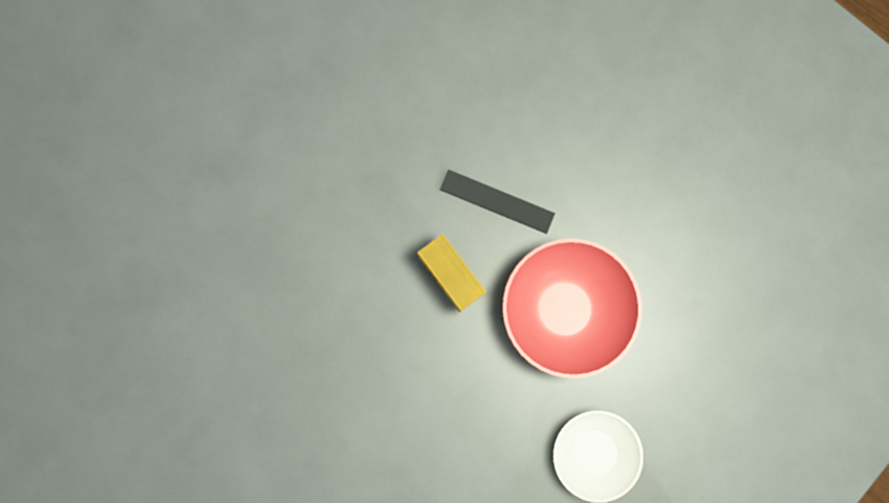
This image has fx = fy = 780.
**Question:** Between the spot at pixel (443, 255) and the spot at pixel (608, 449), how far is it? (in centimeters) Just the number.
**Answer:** 25.2

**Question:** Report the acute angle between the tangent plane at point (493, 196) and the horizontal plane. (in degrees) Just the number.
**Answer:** 0

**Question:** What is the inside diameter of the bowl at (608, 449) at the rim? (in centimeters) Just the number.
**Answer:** 8.1

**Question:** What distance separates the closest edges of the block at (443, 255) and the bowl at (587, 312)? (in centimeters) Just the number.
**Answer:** 1.7

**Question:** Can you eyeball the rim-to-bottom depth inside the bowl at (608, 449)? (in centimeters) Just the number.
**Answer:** 1.7

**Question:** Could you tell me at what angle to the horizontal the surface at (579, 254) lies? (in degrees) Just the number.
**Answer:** 60

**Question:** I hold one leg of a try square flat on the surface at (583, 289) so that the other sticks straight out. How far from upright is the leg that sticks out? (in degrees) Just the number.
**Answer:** 4

